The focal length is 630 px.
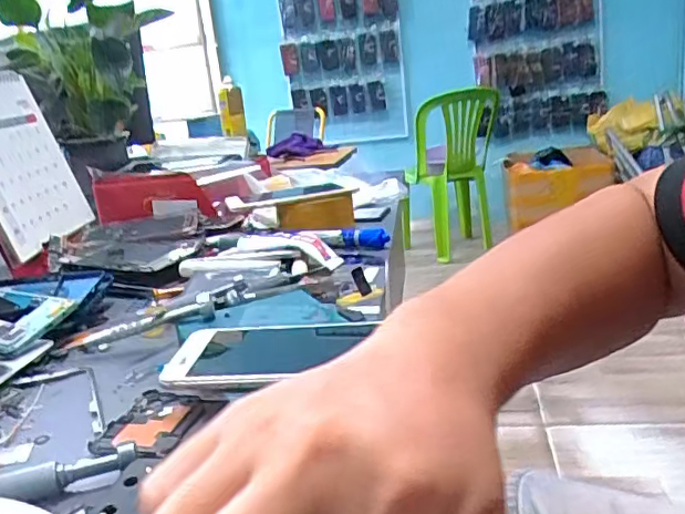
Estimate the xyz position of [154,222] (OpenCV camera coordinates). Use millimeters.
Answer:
(-238, -44, 788)

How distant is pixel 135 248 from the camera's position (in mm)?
686

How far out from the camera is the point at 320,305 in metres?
0.491

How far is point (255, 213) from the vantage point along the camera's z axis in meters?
0.781

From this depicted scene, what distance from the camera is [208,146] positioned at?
0.963m

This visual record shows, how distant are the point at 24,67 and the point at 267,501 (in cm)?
95.9

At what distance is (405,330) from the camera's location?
257 mm

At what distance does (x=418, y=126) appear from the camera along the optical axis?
2.800 m

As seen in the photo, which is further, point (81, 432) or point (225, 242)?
point (225, 242)

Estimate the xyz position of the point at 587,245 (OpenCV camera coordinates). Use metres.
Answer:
(0.134, -0.006, 0.354)

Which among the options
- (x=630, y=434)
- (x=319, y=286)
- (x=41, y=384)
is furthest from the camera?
(x=630, y=434)

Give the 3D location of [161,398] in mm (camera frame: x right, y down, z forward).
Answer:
(-114, 89, 390)

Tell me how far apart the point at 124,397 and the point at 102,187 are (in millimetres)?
549

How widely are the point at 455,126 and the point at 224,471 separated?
103.91 inches

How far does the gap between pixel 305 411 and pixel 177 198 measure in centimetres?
66.3

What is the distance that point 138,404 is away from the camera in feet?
1.264

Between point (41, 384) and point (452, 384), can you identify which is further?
point (41, 384)

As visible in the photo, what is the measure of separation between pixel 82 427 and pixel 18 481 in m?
0.065

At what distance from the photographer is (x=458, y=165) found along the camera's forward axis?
2.889 m

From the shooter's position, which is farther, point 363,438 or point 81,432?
point 81,432

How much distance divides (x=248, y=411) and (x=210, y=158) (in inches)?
31.86

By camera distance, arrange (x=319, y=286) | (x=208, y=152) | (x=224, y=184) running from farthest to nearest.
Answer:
1. (x=208, y=152)
2. (x=224, y=184)
3. (x=319, y=286)

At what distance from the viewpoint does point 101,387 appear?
1.359ft
